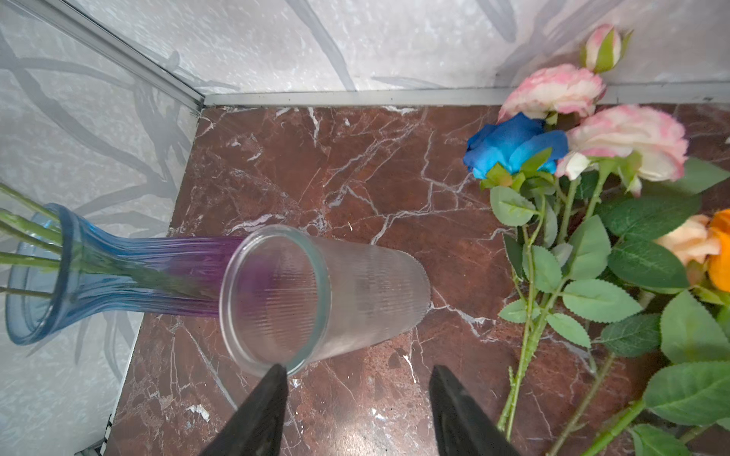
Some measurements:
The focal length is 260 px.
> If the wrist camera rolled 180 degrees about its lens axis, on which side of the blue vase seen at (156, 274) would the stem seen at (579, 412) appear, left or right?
left
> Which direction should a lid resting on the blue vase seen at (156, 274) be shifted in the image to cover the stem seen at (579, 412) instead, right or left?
right
